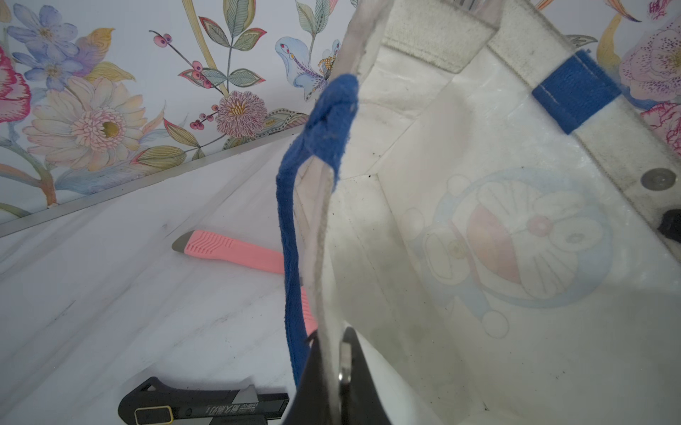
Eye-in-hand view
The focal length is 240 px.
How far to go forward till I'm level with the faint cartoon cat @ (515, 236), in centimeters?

~12.2 cm

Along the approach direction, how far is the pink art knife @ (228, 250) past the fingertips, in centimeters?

~19.5 cm

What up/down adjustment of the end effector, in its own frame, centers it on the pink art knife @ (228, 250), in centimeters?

down by 10.2 cm

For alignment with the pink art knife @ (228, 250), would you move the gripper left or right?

left

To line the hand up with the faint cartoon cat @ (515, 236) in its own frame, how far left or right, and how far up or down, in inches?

right by 6.4 in, down by 1.3 in

